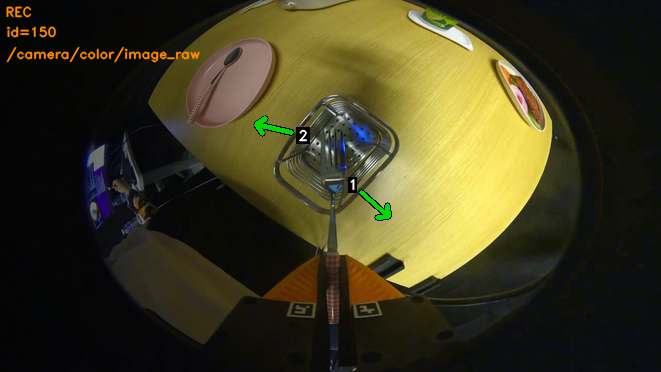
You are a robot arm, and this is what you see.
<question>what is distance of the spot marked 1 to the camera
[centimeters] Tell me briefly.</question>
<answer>Maybe 23.0cm.</answer>
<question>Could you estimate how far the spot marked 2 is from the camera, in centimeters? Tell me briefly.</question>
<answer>Approximately 20.7cm.</answer>
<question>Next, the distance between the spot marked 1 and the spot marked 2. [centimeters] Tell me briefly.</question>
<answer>It comes to 24.3cm.</answer>
